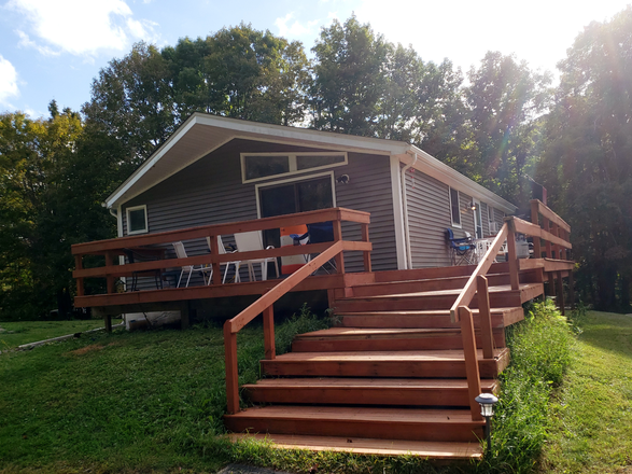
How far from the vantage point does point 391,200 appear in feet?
24.6

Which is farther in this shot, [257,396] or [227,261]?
[227,261]

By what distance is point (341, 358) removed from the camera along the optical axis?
4196 mm

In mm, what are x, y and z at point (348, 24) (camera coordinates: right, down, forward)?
(1656, -10844, 23317)

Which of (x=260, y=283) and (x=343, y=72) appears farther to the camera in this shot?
(x=343, y=72)

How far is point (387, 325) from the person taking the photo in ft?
15.8

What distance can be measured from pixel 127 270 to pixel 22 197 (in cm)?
1842

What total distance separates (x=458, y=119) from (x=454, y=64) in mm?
3364

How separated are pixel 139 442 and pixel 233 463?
0.86 meters

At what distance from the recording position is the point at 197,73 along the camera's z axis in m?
22.7

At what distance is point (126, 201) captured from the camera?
410 inches

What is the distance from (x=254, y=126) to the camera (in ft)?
26.2

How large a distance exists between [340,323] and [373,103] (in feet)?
61.5

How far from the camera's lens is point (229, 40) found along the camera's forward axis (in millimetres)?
23332

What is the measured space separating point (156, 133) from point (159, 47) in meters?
5.82

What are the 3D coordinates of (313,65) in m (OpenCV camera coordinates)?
(-0.11, -9.18, 24.47)

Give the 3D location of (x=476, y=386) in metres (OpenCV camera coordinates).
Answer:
(1.05, 0.97, 2.97)

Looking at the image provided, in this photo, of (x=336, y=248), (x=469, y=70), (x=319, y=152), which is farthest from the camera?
(x=469, y=70)

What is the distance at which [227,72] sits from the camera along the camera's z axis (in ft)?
71.4

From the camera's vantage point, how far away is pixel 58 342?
7498mm

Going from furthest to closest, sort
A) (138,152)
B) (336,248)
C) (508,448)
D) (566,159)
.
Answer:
(138,152) → (566,159) → (336,248) → (508,448)

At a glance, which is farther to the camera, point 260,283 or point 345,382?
point 260,283

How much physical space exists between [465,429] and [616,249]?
56.3ft
